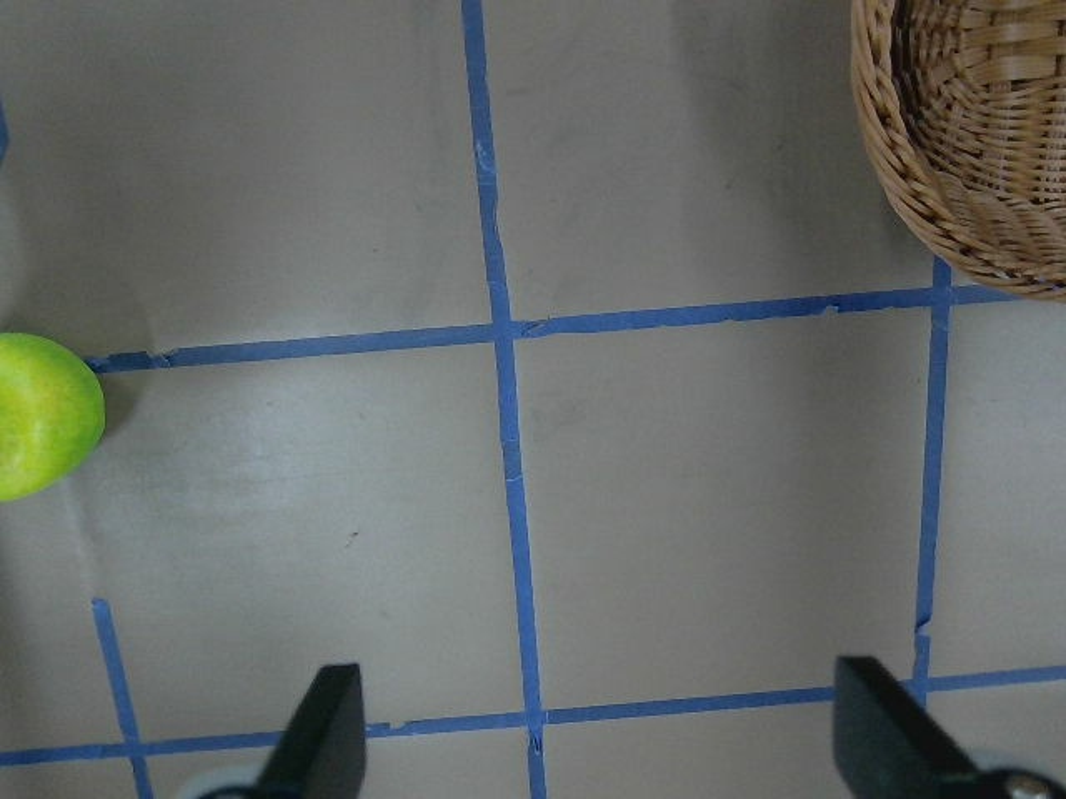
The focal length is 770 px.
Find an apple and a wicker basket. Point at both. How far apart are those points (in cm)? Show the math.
Apple: pixel (50, 392), depth ≈ 36.4 cm
Wicker basket: pixel (956, 79), depth ≈ 37.7 cm
Difference across the image ≈ 46.1 cm
Depth difference = 37.7 - 36.4 = 1.3 cm
Distance = sqrt(difference across the image^2 + depth difference^2) = sqrt(46.1^2 + 1.3^2) = 46.1 cm
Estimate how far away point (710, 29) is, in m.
0.380
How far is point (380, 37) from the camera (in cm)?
37.8
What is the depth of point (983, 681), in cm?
47.5
